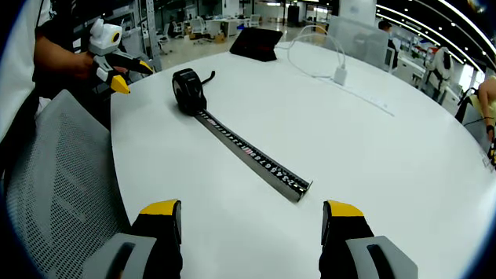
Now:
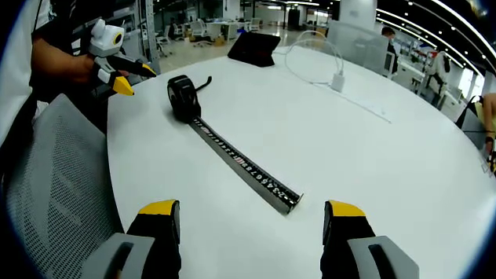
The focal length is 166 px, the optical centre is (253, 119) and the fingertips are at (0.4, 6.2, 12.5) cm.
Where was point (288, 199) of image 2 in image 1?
[298, 187]
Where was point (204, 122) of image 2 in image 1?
[210, 114]
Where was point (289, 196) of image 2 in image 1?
[298, 183]
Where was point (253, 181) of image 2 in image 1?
[263, 170]
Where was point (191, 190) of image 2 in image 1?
[198, 182]
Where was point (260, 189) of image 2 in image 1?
[269, 177]
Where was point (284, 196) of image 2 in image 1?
[294, 184]
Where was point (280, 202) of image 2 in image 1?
[290, 190]
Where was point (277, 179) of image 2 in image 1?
[286, 168]
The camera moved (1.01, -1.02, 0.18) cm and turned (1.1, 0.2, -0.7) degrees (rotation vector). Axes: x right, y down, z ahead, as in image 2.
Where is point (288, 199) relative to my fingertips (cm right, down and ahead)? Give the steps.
In image 1: (298, 187)
Lens distortion: small
Corrected for the turn = (298, 187) rotated by (-1.1, -0.2, 0.7) degrees = (297, 191)
Parallax in x = 297 - 288 = 9 px, too small to triangulate
Depth by eye ≈ 18.1 cm
Right of the camera ≈ 4.3 cm
Down from the camera ≈ 9.6 cm
Offset = (right, down, depth) - fingertips = (4.3, 9.6, 18.1) - (0.4, 6.2, 12.5) = (3.9, 3.4, 5.6) cm
Is that point where the fingertips would close? no
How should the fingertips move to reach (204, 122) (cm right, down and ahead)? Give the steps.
In image 1: (210, 114)
Lens distortion: small
Corrected for the turn = (210, 114) rotated by (-1.1, -0.2, 0.7) degrees = (209, 117)
Parallax in x = 209 - 204 = 5 px, too small to triangulate
Depth by eye ≈ 31.0 cm
Right of the camera ≈ -9.4 cm
Down from the camera ≈ 0.5 cm
Offset = (right, down, depth) - fingertips = (-9.4, 0.5, 31.0) - (0.4, 6.2, 12.5) = (-9.8, -5.7, 18.5) cm
Is that point where the fingertips would close? no
